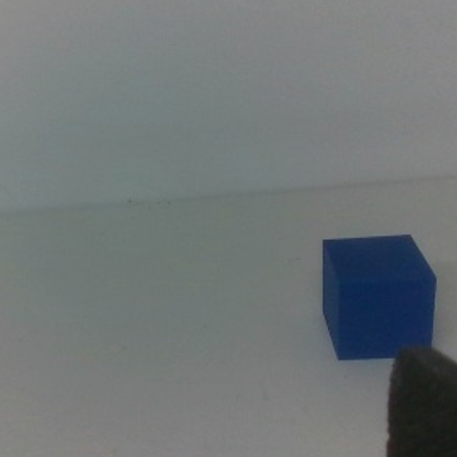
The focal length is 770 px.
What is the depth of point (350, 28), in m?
0.575
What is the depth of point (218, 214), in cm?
60.7
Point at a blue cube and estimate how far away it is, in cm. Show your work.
Pixel: (376, 270)
Endpoints: (377, 236), (382, 356)
Size in the image = √((382 − 377)² + (356 − 236)²) = 120 px
Actual size ≈ 6.7 cm
Distance from the camera = focal length × actual size ÷ size in the image = 770 × 6.7 ÷ 120 = 43.0 cm
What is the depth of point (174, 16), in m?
0.575
